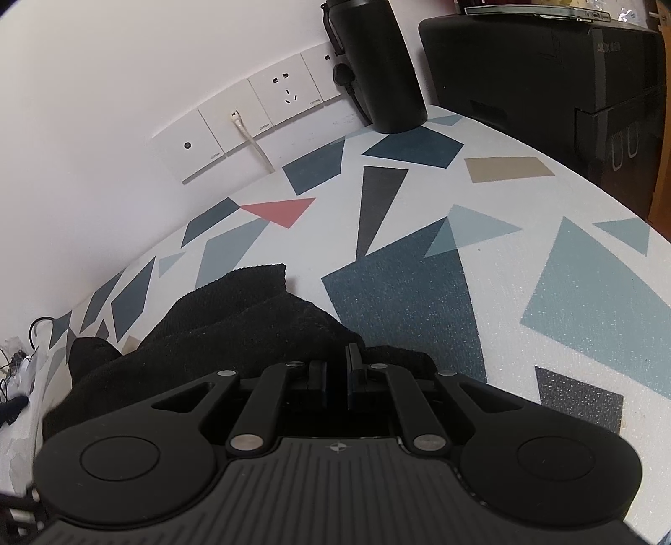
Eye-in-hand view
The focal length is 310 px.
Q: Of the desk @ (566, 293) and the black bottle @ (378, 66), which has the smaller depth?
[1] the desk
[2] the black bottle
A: [1] the desk
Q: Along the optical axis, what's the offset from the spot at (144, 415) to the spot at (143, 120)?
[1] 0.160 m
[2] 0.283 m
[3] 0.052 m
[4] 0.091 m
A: [2] 0.283 m
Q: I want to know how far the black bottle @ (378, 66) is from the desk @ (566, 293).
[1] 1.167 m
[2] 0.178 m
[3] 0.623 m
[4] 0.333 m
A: [4] 0.333 m
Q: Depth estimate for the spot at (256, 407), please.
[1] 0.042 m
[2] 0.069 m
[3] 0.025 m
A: [2] 0.069 m
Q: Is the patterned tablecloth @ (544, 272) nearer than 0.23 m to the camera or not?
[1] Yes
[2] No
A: [1] Yes
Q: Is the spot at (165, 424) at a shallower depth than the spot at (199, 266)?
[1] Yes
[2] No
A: [1] Yes
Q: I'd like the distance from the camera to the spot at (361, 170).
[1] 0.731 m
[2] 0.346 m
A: [2] 0.346 m
